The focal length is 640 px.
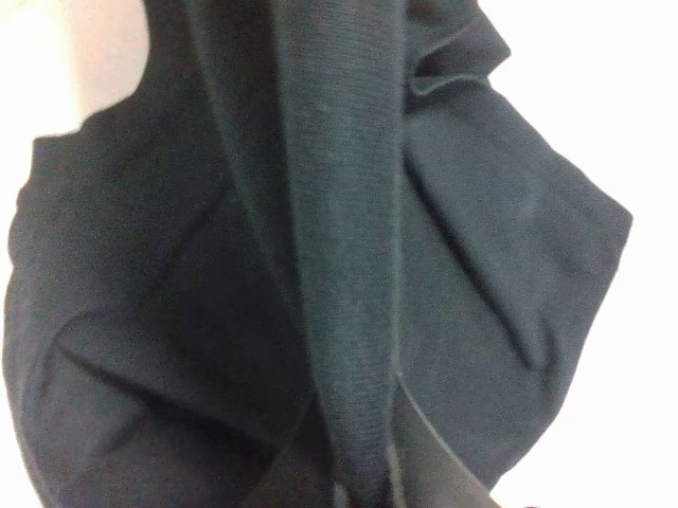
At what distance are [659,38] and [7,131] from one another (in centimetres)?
35.7

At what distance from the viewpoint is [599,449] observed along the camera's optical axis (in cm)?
44.8

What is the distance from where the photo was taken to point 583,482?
0.448 metres

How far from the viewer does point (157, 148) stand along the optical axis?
28.3 centimetres

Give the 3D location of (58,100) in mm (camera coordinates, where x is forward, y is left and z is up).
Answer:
(260, 113, 62)

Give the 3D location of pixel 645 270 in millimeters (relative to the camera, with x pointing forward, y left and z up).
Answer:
(429, -200, -10)

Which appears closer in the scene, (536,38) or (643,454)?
(536,38)

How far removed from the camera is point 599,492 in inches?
18.04

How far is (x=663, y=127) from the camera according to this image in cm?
40.8

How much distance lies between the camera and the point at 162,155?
28.4 cm

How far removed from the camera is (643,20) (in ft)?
1.250

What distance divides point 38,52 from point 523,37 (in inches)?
9.32

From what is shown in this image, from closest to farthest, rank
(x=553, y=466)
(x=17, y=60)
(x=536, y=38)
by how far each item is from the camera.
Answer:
1. (x=17, y=60)
2. (x=536, y=38)
3. (x=553, y=466)

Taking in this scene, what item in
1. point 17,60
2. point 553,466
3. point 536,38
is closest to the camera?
point 17,60

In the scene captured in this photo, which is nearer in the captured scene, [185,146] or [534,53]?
[185,146]

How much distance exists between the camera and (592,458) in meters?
0.447

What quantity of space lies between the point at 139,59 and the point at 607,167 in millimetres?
276

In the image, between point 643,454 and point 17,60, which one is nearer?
point 17,60

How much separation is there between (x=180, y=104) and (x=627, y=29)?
0.262 metres

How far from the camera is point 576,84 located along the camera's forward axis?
370 mm

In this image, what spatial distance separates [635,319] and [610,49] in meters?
0.177

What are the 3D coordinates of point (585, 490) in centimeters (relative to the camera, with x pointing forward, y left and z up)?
(45.2, -16.9, -16.4)

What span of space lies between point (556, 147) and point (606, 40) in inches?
2.60
